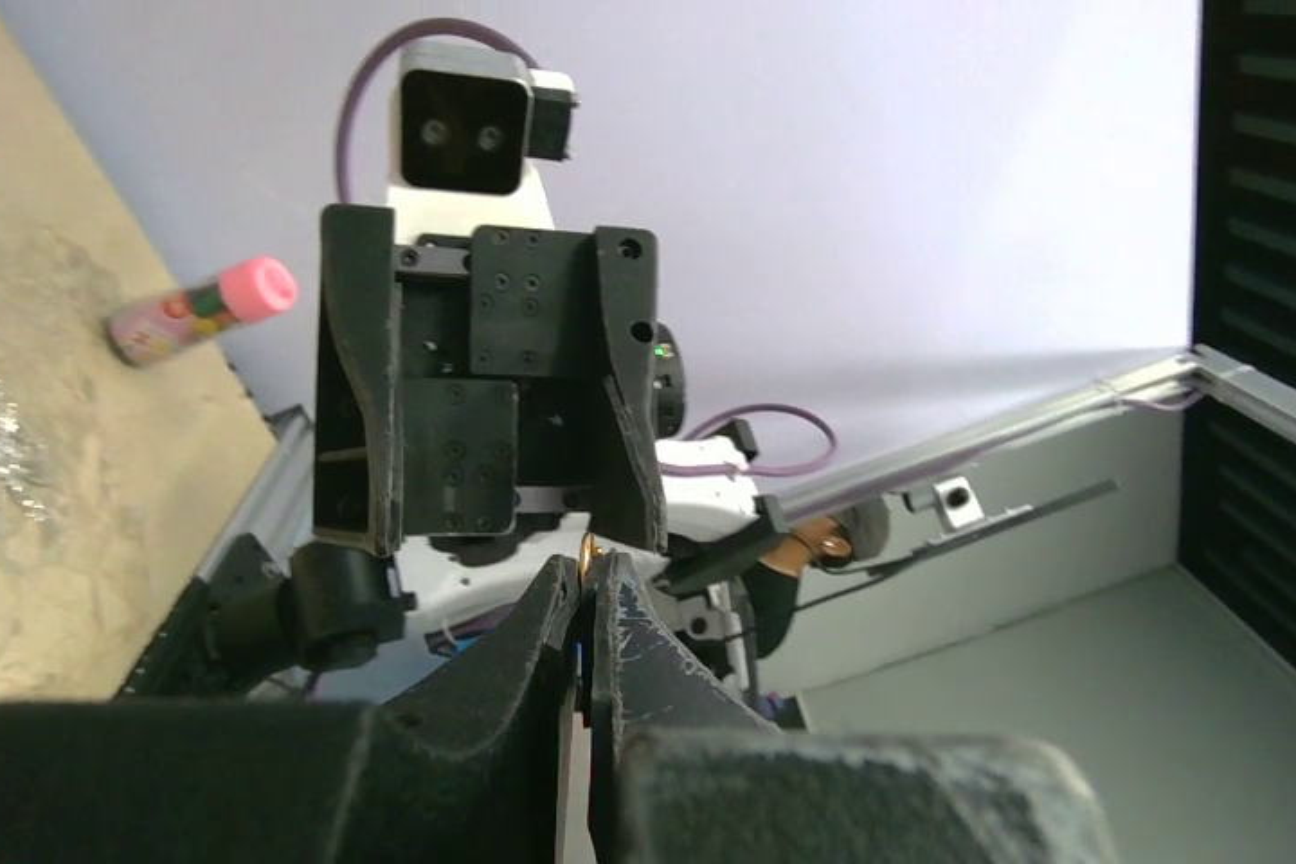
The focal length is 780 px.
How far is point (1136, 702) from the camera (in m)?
3.38
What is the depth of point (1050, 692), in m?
3.52
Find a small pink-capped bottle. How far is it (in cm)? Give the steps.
Pixel: (177, 319)
Edge pixels: (113, 344), (290, 274)
Size in the image = sqrt((290 - 113)^2 + (344 - 274)^2) = 190 px
True size ≈ 13.6 cm
Distance = focal length * true size / size in the image = 780 * 13.6 / 190 = 55.8 cm
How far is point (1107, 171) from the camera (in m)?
0.75
